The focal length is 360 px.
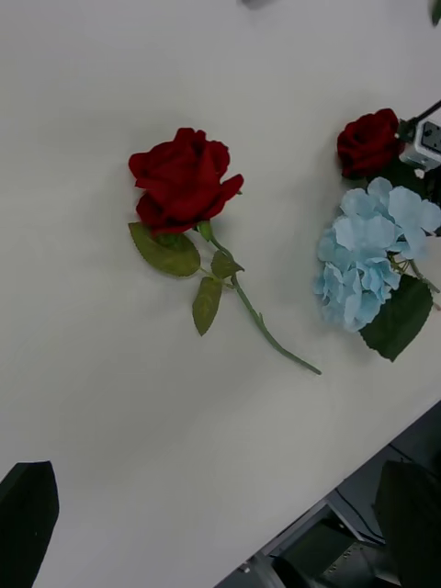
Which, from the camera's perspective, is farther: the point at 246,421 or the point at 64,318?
the point at 246,421

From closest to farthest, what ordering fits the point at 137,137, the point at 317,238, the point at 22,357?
the point at 22,357, the point at 137,137, the point at 317,238

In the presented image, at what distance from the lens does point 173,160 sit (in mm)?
271

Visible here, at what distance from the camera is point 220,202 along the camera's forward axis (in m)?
0.288

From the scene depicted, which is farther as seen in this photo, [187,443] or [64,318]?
[187,443]

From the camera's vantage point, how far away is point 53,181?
0.286m

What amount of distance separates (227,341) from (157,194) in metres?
0.169

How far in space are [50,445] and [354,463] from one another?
39.7 centimetres

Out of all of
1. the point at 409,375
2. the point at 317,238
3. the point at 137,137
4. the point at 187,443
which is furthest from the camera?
the point at 409,375

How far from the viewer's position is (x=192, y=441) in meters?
0.363

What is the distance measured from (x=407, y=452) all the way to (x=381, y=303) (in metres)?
1.931

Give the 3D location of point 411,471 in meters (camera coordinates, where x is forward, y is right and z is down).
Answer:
(0.090, 0.049, 0.045)

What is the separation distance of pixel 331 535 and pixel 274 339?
0.471 meters

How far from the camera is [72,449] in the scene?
305 mm

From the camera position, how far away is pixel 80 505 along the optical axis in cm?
31.1

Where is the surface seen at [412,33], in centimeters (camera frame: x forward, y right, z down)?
(50.0, 27.1, -36.7)

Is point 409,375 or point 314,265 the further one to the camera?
point 409,375

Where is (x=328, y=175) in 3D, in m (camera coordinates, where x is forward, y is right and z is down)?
(0.436, 0.133, -0.144)

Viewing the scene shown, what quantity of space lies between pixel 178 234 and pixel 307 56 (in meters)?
0.269

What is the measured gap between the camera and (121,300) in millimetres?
319

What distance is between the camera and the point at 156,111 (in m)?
0.324

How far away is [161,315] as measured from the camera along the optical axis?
33.8cm

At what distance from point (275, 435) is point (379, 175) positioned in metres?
0.328
